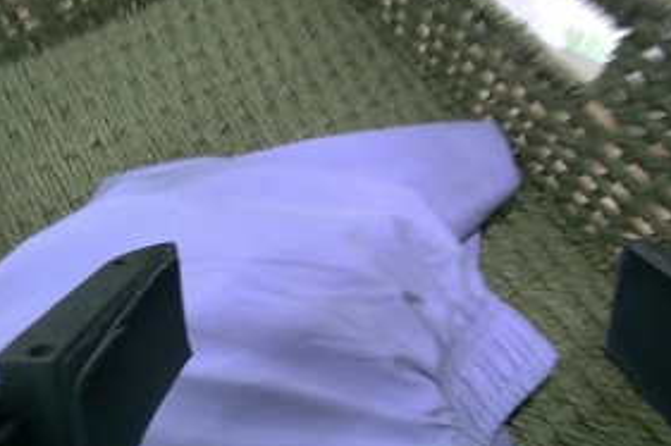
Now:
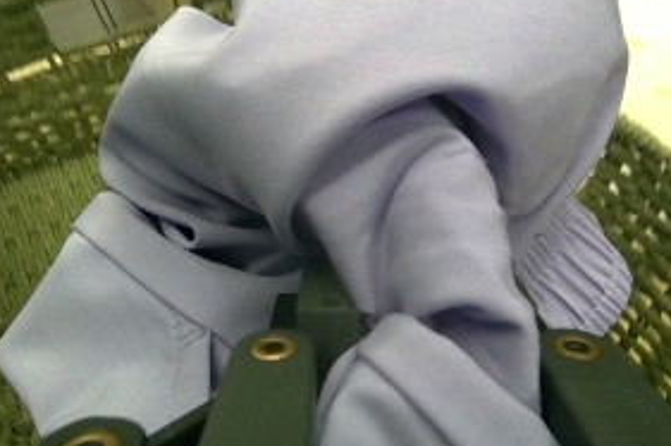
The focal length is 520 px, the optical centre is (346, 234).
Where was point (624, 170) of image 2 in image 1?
[651, 53]
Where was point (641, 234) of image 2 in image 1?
[665, 135]
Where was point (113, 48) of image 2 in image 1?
out of view
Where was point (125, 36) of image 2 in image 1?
out of view
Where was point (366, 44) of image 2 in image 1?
out of view
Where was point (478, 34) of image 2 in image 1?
out of view
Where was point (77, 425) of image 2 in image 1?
on the gripper
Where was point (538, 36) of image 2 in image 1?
out of view
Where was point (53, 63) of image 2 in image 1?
out of view
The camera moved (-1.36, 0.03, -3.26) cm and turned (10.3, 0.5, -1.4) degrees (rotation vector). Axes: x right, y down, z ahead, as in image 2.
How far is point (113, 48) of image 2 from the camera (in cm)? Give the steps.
Match in image 1: out of view, so can't triangulate
Depth ≈ 29.5 cm
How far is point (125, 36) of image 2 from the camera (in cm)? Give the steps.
Match in image 1: out of view, so can't triangulate
Depth ≈ 29.5 cm
